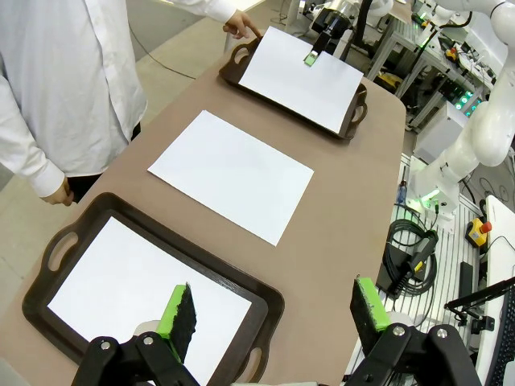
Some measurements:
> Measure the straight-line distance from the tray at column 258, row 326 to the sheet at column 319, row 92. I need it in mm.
608 mm or so.
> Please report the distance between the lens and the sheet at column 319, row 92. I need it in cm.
75.3 cm from the camera.
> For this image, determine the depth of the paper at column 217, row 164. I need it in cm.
Estimated at 60.6 cm.
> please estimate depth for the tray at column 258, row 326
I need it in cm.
About 46.6 cm.
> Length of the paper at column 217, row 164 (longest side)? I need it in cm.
My estimate is 29.5 cm.
